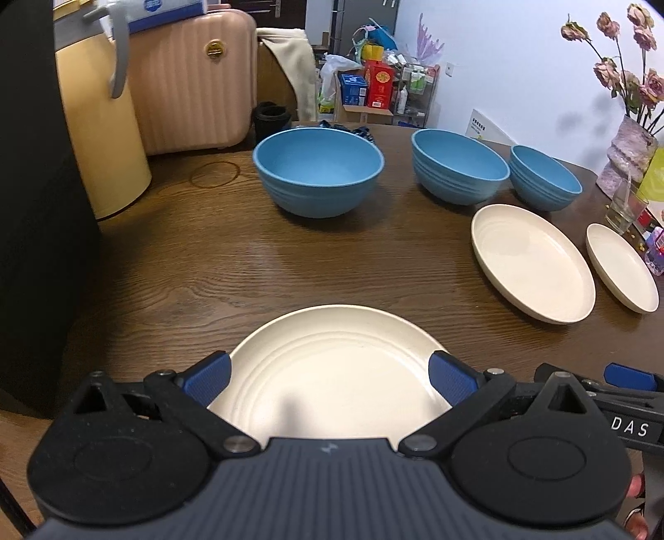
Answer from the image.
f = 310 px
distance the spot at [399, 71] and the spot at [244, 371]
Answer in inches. Roughly 80.4 inches.
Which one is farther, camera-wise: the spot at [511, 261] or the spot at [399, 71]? The spot at [399, 71].
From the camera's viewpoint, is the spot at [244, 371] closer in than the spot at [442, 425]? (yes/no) No
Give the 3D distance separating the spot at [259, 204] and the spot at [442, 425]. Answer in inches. Around 14.2 inches, point to point.
